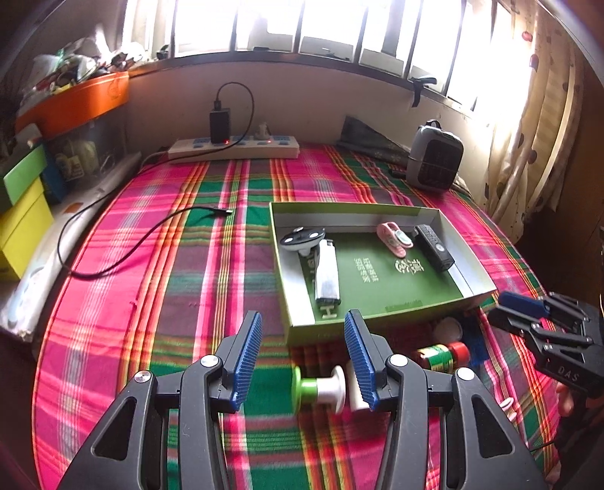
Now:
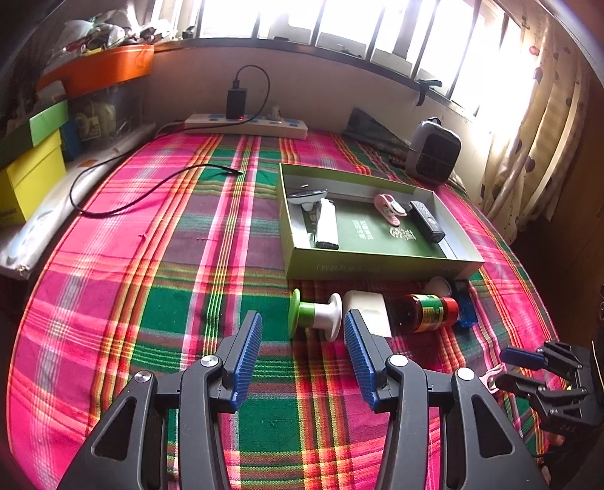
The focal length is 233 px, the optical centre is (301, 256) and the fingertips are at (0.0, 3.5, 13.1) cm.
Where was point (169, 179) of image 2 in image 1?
[155, 227]
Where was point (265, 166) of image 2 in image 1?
[256, 199]
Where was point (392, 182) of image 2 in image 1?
[395, 206]
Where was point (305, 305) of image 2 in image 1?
[308, 383]
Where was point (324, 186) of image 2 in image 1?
[321, 223]
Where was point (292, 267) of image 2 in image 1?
[292, 338]
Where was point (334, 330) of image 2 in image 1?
[339, 406]
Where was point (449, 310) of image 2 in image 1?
[458, 359]
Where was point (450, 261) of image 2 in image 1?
[461, 300]
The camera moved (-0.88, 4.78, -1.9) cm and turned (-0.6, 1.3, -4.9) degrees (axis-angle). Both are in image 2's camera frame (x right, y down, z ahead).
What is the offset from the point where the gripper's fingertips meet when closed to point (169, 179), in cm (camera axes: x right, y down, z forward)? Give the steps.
Same point in image 1: (155, 227)
Lens distortion: too large to triangulate
Depth ~ 25.8 cm
Right of the camera ~ -17.2 cm
Down from the camera ~ -10.1 cm
Offset = (right, down, depth) - fingertips = (-17.2, -10.1, 25.8) - (0.0, 3.5, 13.1) = (-17.2, -13.6, 12.7) cm
Between the fingers? no
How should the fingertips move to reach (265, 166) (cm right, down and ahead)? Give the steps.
Same point in image 1: (256, 199)
Lens distortion: too large to triangulate
Depth ~ 32.1 cm
Right of the camera ~ -5.2 cm
Down from the camera ~ -13.2 cm
Offset = (right, down, depth) - fingertips = (-5.2, -13.2, 32.1) - (0.0, 3.5, 13.1) = (-5.2, -16.7, 19.0) cm
Between the fingers? no
